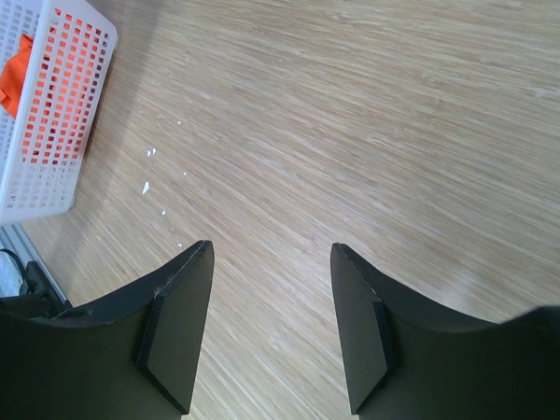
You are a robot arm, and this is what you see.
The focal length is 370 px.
Operator: Range to the spot at pixel (330, 233)?
[a] 0.533 m
[b] 0.287 m
[c] 0.990 m
Robot: [b] 0.287 m
Operator: Estimate depth: the spot at pixel (361, 301).
[a] 0.150 m
[b] 0.096 m
Robot: [b] 0.096 m
Operator: Please compare the spot at pixel (491, 114) and the spot at pixel (315, 405) and say which is nearer to the camera.
[a] the spot at pixel (315, 405)
[b] the spot at pixel (491, 114)
Robot: [b] the spot at pixel (491, 114)
